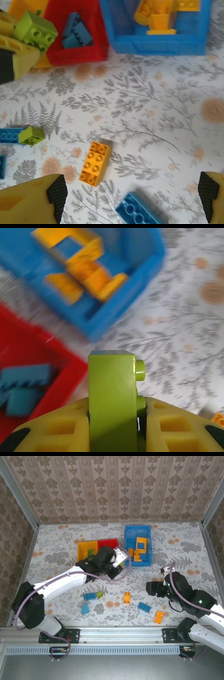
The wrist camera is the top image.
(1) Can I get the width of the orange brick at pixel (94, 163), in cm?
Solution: 4 centimetres.
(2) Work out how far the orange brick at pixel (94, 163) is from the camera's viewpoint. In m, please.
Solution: 0.28 metres.
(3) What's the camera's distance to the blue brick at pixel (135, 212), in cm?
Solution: 23 centimetres.
